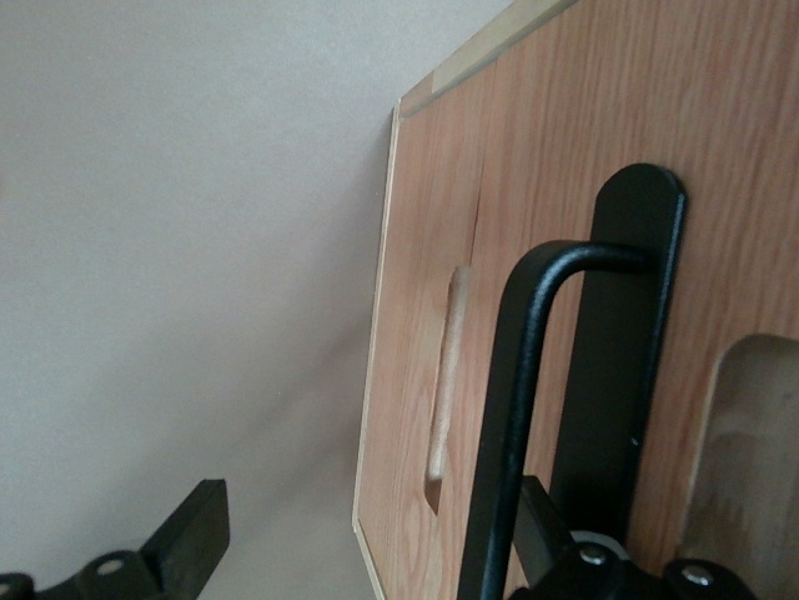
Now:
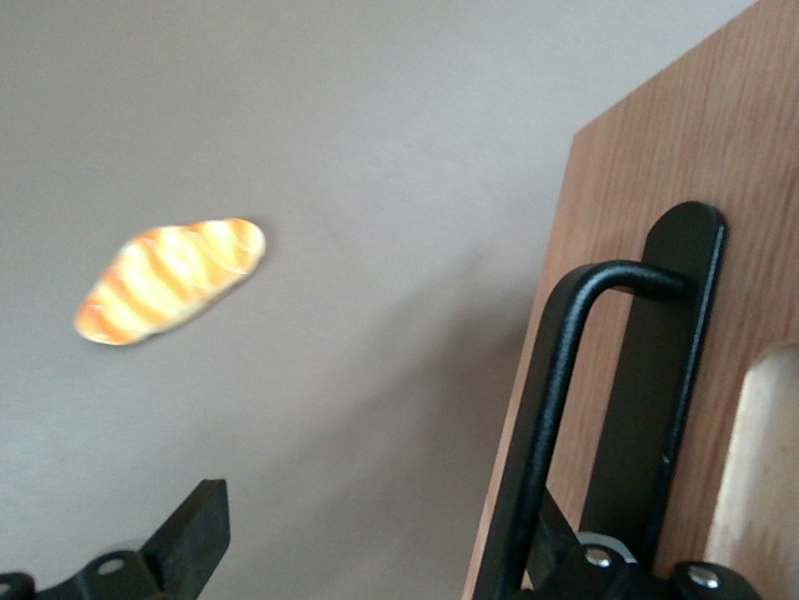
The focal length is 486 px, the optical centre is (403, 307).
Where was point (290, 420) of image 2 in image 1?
[75, 385]
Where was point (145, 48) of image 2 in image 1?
out of view
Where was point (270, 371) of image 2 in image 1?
[34, 336]
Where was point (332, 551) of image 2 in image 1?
[162, 507]
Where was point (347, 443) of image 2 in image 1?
[152, 396]
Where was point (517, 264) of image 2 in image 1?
[314, 169]
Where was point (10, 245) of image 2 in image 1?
out of view
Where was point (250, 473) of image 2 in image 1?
[41, 449]
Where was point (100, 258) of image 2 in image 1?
out of view
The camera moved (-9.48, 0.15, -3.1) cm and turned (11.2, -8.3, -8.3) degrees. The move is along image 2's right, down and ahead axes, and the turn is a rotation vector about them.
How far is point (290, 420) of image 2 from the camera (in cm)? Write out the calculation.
Same point in image 1: (75, 385)
Lens distortion: small
Without the rotation = (75, 385) rotated by (-11.2, 8.3, 8.3) degrees = (144, 433)
Parallax in x = 144 - 290 = -146 px
Pixels from centre = 144 - 403 = -259 px
Depth = (focal length * move right - pixels from centre * move ahead) / parallax = (486 * (-9.48) - (-259) * (-3.1)) / (-146) = (-4607.28 - 802.9) / (-146) = -5410.18 / (-146) = 37.1 cm
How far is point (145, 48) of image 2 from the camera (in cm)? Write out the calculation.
Same point in image 1: out of view, so can't triangulate
Estimated depth ~ 34.9 cm
